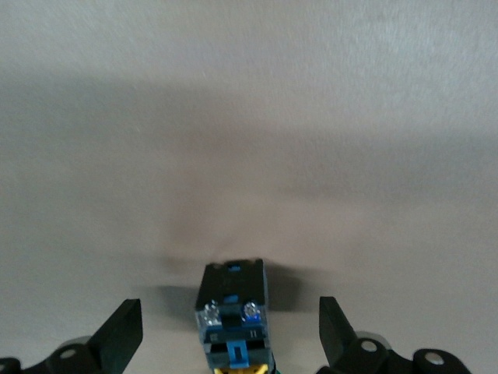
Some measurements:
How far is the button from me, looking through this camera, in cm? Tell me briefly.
Close to 12.2 centimeters.
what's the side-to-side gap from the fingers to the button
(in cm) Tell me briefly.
0.3 centimeters right, more or less.
